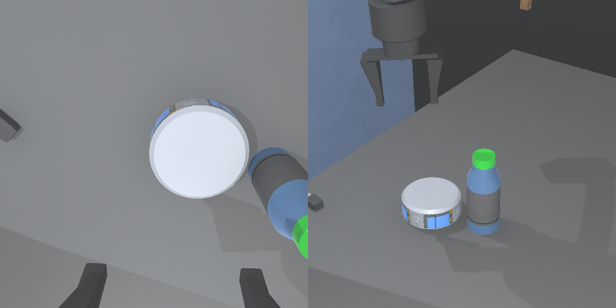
**depth from camera for the bottle located at (295, 204)
Roughly is fine.**
0.24 metres

**Which is closer: point (53, 216), the can located at (198, 148)?**
the can located at (198, 148)

**What's the range from the camera to point (260, 74)? Roughly is fine.**
0.30 metres

**Determine whether point (237, 295) is positioned at a distance of less than 1 metre from the camera. Yes or no?**
yes

**At what distance from the camera does point (222, 194) appear? Roughly is fine.**
0.35 metres

**What's the camera's distance to point (289, 206)? Roughly is fine.**
0.25 metres

**how far away is point (247, 154) from the camera in this shot
Roughly is fine.**
0.30 metres

**How much distance separates the camera from point (159, 295)? Roughly is fine.**
0.40 metres

